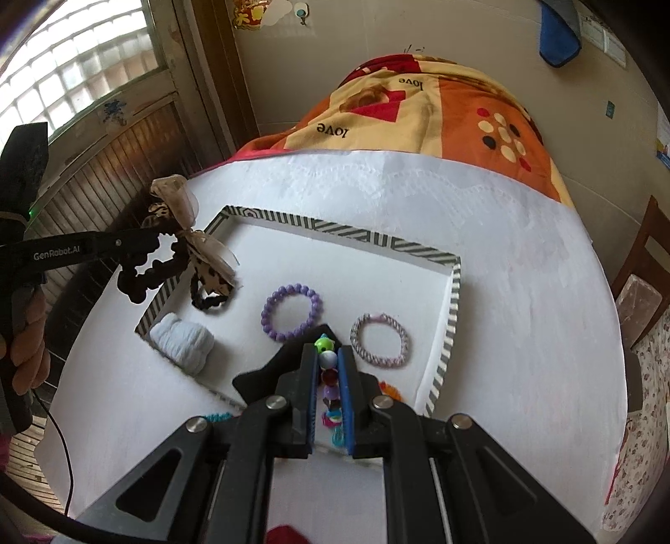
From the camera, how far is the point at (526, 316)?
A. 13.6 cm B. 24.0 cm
B. 24.0 cm
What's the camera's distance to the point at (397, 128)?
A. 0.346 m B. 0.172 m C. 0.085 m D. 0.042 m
A. 0.346 m
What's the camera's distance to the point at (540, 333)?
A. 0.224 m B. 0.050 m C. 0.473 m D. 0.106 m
A. 0.224 m
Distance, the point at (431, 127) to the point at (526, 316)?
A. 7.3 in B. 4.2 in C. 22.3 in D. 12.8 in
D. 12.8 in
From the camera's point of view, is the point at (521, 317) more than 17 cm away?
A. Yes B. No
A. Yes
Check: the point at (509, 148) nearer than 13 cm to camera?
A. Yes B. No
B. No
